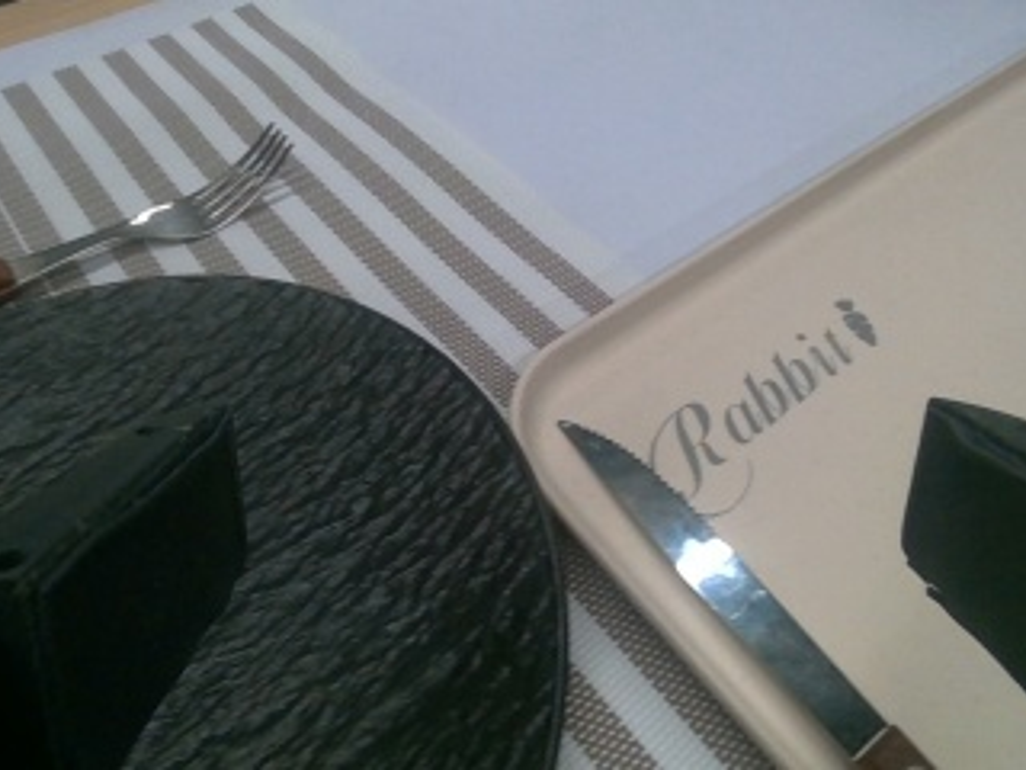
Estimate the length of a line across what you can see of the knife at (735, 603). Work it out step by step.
True size ≈ 1.4 cm
Edge pixels: (721, 617), (759, 582)
Size in pixels = √((759 - 721)² + (617 - 582)²) = 52 px
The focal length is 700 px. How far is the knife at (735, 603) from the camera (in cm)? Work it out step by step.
Depth = focal length · true size / size in pixels = 700 · 1.4 / 52 = 18.8 cm
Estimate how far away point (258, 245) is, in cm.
25.3
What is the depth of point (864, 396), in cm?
21.3
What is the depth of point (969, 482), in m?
0.076
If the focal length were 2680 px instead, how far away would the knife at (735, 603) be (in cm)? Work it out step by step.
Depth = focal length · true size / size in pixels = 2680 · 1.4 / 52 = 72.2 cm
